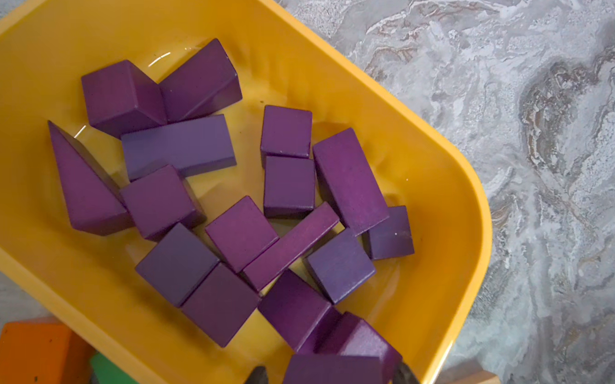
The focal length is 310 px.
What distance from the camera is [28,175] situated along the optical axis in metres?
0.17

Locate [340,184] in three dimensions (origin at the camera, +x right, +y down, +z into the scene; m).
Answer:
(0.020, -0.004, 0.183)

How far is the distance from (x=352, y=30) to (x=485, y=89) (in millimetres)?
120

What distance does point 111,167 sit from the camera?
0.20 m

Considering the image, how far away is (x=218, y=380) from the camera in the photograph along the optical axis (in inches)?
5.68

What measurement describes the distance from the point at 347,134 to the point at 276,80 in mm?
62

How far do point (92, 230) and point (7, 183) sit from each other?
0.133 ft

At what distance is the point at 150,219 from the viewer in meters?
0.17

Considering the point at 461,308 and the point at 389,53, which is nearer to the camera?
the point at 461,308

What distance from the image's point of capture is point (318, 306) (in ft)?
0.55

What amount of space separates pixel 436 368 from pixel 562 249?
0.559 feet

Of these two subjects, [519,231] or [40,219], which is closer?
[40,219]

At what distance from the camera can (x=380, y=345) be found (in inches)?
5.74

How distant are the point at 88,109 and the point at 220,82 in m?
0.07

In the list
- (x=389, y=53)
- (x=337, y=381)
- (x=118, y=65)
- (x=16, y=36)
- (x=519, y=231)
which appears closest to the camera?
(x=337, y=381)

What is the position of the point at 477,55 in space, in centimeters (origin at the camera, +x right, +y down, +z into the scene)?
(14.7, -11.0, 25.9)

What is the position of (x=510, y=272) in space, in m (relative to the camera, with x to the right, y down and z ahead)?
(0.150, 0.056, 0.213)

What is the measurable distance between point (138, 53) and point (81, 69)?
0.04 m

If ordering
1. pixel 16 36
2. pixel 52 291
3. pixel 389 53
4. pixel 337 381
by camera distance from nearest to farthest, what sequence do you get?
pixel 337 381 < pixel 52 291 < pixel 16 36 < pixel 389 53

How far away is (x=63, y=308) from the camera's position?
0.12 meters

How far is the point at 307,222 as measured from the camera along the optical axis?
175mm

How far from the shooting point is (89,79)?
0.18 m

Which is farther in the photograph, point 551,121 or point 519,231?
point 551,121
